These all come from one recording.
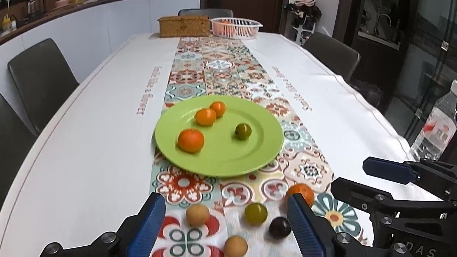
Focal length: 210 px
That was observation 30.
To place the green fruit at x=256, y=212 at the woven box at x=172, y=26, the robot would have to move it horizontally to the left in the image.
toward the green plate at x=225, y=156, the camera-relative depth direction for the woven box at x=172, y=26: closer
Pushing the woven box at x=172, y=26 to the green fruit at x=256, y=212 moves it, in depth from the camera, closer
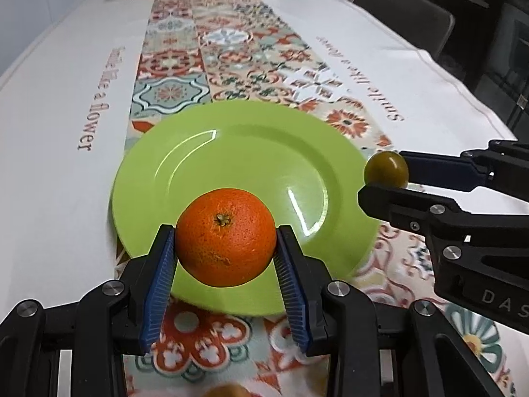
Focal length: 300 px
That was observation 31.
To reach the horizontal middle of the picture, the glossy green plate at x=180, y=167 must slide right.
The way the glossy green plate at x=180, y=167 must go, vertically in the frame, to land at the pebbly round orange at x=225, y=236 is down.
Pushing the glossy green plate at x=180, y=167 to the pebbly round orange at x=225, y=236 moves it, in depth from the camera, closer
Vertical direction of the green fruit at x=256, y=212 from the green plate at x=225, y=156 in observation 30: down
